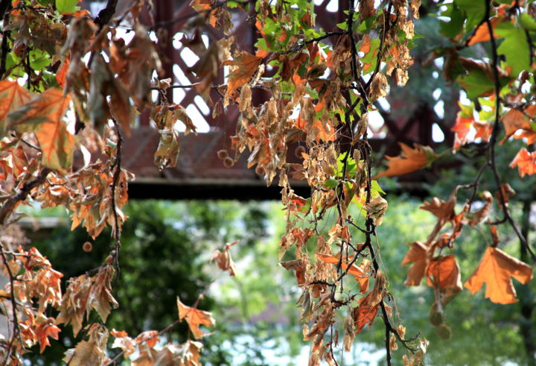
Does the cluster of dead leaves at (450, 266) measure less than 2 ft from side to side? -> Yes
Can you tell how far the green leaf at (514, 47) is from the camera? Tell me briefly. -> Roughly 6 ft.
